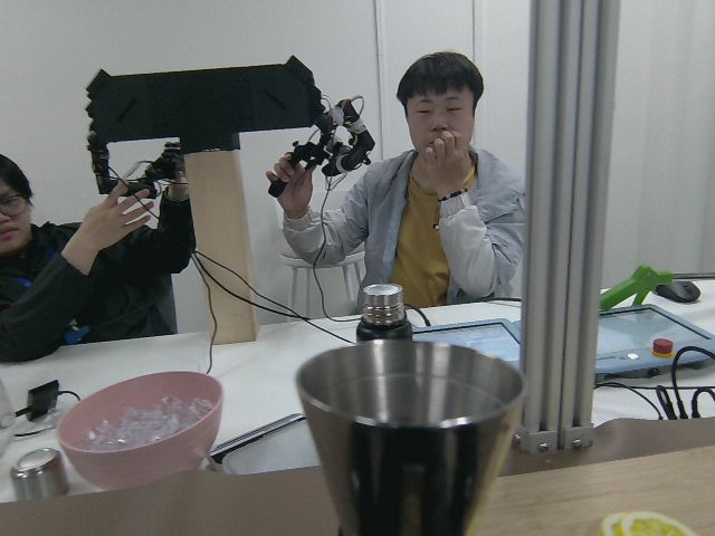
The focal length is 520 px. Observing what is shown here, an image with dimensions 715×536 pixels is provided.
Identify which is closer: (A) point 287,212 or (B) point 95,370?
(B) point 95,370

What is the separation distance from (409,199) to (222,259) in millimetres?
611

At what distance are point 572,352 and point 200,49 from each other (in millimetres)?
2137

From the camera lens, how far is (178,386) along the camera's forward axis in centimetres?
73.9

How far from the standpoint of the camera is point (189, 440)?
1.967 feet

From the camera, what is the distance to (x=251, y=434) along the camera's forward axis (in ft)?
2.33

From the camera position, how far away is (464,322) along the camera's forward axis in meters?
1.02

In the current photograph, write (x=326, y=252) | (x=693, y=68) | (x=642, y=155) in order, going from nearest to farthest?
(x=326, y=252) → (x=693, y=68) → (x=642, y=155)

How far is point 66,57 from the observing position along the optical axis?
6.893 ft

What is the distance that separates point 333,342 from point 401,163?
64.2cm

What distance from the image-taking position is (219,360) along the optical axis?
3.339 ft

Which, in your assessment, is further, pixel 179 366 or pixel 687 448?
pixel 179 366

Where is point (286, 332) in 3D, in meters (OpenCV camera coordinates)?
(-0.157, 0.134, 1.139)

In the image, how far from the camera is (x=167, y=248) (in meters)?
1.35

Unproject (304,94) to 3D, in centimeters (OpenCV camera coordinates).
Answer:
(-10.2, -33.4, 98.2)

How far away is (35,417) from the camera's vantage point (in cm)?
82.5

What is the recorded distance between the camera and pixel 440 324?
1.10 meters

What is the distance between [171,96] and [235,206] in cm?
22.9

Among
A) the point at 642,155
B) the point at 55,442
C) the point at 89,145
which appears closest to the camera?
the point at 55,442

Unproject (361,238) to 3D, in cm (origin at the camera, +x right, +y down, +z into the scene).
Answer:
(0.9, -9.7, 154.3)

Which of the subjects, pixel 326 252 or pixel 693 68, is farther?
pixel 693 68

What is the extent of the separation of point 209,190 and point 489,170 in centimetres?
71.7

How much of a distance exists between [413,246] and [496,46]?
1.33 meters
